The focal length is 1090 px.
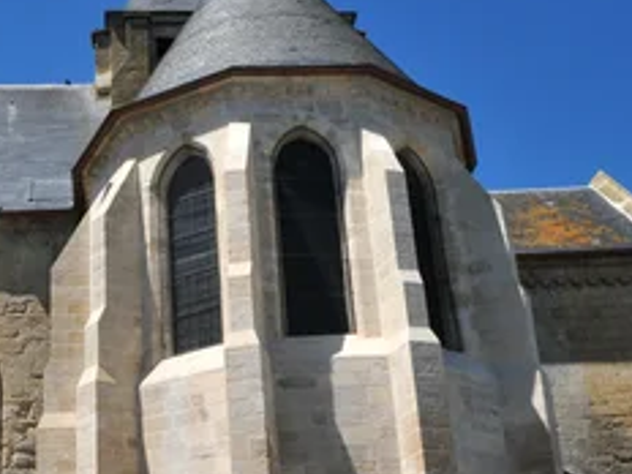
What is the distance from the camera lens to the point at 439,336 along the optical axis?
11.4m

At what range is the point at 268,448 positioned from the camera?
972cm

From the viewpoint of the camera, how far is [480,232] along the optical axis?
12024 mm

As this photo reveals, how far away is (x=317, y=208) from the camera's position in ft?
37.0

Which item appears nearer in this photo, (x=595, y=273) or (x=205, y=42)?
(x=205, y=42)

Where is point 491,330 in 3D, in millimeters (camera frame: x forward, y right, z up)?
(11618, 1800, -969)

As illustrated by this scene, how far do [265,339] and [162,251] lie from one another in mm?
1778

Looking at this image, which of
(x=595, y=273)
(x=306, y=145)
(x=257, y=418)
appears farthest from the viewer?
(x=595, y=273)

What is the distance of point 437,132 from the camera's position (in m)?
12.5

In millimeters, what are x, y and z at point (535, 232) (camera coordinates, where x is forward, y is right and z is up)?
(17837, 3452, 76)

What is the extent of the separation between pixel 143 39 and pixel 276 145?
771 cm

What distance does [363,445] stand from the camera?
1007cm

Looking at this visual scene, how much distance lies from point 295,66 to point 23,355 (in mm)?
5666

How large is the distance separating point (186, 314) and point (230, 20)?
362cm

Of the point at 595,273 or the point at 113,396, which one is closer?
the point at 113,396

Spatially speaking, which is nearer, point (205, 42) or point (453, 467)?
point (453, 467)

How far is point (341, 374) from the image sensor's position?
1032 cm

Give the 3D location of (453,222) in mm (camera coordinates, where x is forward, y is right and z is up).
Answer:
(11969, 1463, 167)

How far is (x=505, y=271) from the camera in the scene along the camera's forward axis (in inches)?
464

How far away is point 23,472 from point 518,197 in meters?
9.86

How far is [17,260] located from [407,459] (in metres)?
7.03

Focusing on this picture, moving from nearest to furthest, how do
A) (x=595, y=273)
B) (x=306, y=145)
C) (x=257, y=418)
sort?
(x=257, y=418) < (x=306, y=145) < (x=595, y=273)

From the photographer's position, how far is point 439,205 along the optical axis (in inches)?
473
